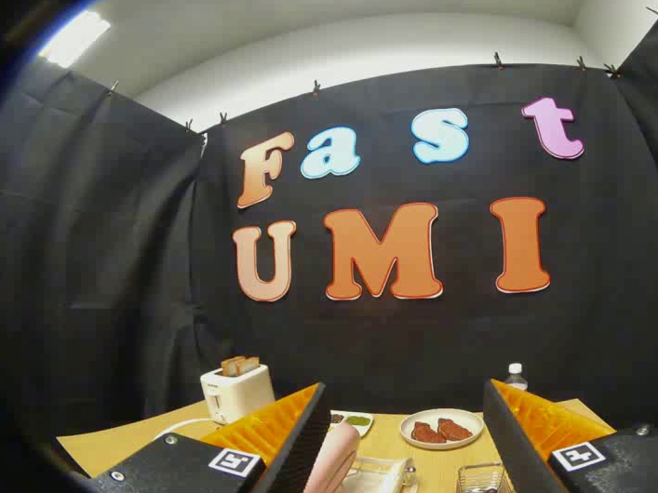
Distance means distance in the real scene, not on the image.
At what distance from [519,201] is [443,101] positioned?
1.594ft

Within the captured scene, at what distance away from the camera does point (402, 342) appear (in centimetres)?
76.6

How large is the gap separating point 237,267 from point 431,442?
87.4cm

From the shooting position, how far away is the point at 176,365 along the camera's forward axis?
3.225 ft

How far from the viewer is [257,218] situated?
1.076 metres

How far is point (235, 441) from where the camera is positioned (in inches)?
3.43

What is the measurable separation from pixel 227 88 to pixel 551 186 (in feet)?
5.813

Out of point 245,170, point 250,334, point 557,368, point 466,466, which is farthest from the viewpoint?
point 245,170

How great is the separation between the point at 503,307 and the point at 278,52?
6.371 feet

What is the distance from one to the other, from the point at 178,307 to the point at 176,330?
4.07 inches

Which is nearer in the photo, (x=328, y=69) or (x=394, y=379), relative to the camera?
(x=394, y=379)

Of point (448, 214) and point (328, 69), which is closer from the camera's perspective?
point (448, 214)

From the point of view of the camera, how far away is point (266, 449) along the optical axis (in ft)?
0.274

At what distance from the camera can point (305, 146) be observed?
1062mm

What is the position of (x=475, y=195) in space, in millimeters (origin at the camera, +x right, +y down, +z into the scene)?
(395, -167, 761)

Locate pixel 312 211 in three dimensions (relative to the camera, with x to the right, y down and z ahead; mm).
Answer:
(-56, -128, 977)

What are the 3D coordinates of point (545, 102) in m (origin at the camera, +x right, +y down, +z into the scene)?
(0.676, -0.579, 0.716)

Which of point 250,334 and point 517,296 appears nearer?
point 517,296

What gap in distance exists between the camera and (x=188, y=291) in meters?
1.134

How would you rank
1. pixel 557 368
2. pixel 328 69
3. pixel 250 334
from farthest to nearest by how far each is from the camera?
pixel 328 69, pixel 250 334, pixel 557 368

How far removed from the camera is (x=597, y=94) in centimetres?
62.8

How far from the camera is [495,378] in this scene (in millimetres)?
636

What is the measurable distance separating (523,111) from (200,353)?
1.516m
